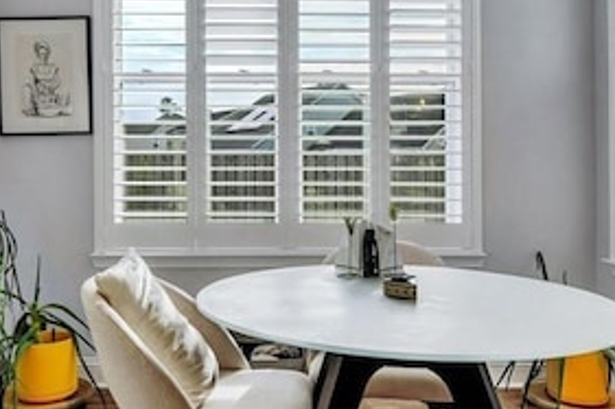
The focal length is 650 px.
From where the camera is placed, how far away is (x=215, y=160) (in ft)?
10.8

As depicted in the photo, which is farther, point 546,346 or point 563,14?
point 563,14

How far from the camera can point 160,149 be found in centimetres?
327

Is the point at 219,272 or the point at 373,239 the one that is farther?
the point at 219,272

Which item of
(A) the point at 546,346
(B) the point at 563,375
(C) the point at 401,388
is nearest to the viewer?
(A) the point at 546,346

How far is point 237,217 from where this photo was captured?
3310 mm

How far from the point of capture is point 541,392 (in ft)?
10.5

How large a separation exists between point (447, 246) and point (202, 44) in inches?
63.7

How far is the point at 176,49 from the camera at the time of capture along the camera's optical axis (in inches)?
127

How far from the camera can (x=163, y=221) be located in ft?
10.8

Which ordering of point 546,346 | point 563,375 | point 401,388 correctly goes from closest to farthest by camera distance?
1. point 546,346
2. point 401,388
3. point 563,375

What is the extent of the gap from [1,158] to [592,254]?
3.08 metres

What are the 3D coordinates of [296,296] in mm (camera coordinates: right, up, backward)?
(-36, -263, -1935)

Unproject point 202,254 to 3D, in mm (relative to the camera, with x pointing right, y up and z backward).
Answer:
(-535, -244, -3292)

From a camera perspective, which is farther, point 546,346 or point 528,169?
point 528,169

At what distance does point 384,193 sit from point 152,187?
1.18 metres

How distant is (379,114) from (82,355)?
1942mm

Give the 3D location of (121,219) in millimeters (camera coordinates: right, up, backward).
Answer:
(-950, -69, -3287)

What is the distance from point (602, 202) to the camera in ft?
11.0

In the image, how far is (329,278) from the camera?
220cm

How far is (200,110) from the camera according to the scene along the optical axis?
326 centimetres

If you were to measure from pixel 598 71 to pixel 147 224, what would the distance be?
2.43m

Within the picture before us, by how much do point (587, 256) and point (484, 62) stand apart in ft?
3.74
